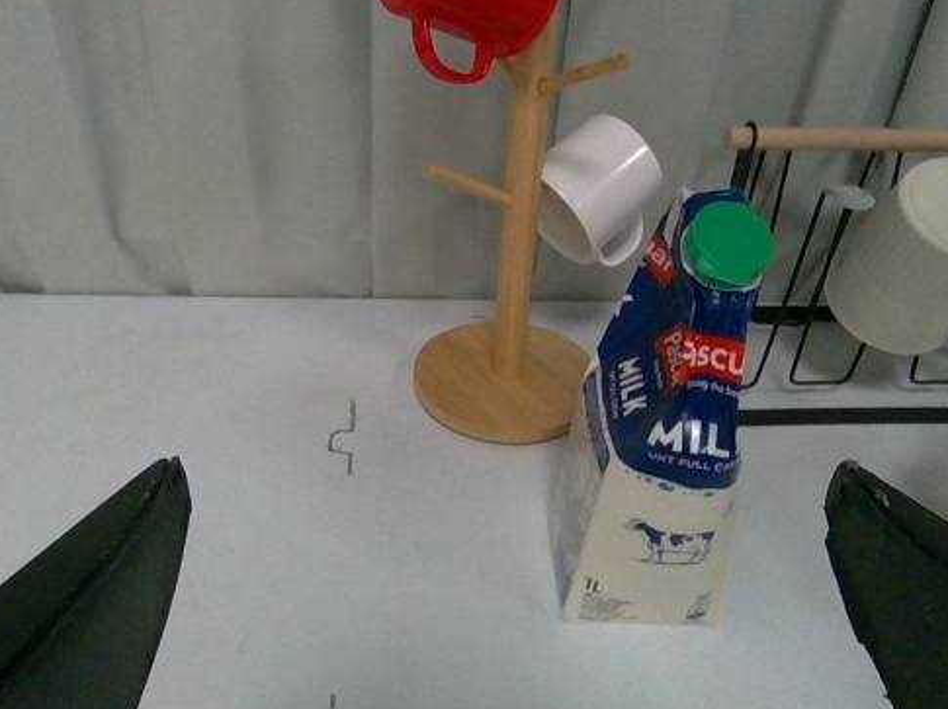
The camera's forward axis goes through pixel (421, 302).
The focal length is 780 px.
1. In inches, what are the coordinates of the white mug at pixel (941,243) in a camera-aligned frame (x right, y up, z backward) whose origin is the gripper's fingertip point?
(10.3, 2.1, -11.9)
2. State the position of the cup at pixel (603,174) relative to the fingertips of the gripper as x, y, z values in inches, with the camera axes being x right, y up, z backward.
(3.8, 3.8, -13.8)
